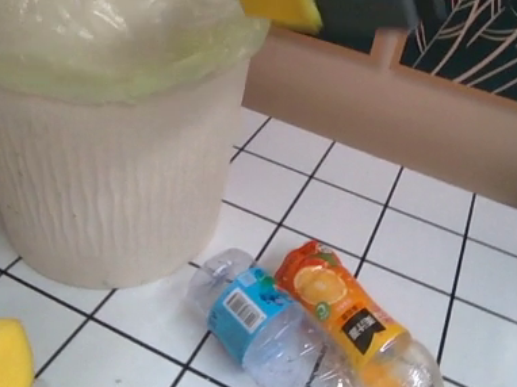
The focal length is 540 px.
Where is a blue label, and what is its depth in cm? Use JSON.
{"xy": [251, 303], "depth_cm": 43.4}
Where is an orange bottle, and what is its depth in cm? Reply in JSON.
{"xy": [398, 368], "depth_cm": 42.8}
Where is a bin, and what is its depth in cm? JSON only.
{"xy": [81, 10], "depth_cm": 31.3}
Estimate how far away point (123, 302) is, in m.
0.495
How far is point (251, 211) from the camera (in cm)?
61.7
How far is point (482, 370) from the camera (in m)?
0.495
